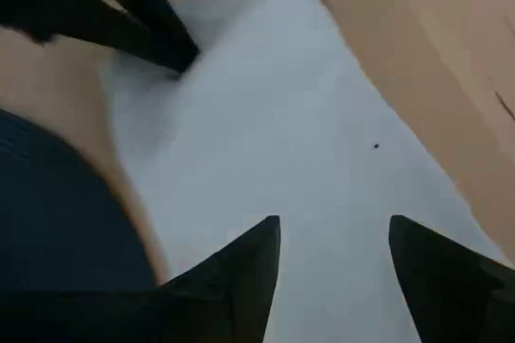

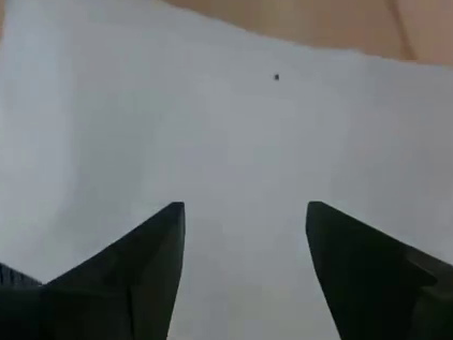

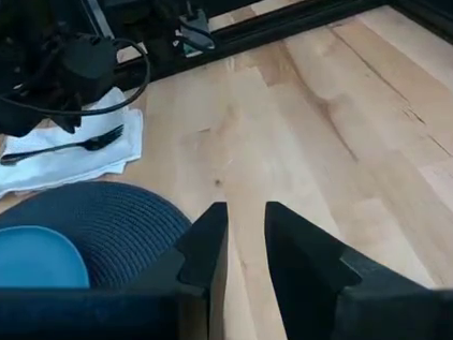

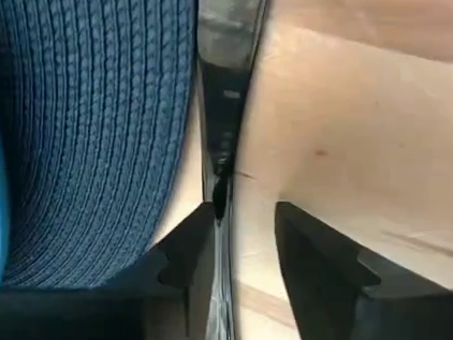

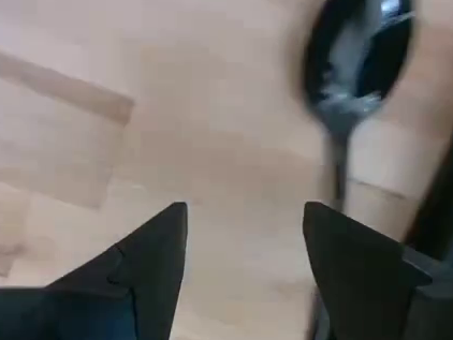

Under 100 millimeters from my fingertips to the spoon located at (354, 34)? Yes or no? Yes.
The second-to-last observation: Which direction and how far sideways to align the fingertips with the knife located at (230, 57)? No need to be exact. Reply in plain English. About 5 millimeters to the left.
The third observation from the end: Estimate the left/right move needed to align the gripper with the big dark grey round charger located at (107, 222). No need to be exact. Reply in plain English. 121 millimeters to the left to line up with the big dark grey round charger located at (107, 222).
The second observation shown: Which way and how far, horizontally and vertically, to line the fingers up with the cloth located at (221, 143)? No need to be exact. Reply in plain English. Adjust 5 millimeters to the left and 2 millimeters up.
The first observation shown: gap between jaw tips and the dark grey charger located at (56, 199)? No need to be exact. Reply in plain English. The fingertips are 166 millimeters from the dark grey charger located at (56, 199).
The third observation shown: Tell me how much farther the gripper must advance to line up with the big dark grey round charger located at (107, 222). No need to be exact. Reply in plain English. It's 225 millimeters.
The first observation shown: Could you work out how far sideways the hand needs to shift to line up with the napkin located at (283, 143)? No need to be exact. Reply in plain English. Maybe 22 millimeters to the left.
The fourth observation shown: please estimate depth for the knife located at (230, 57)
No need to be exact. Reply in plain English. The knife located at (230, 57) sits about 96 millimeters away.
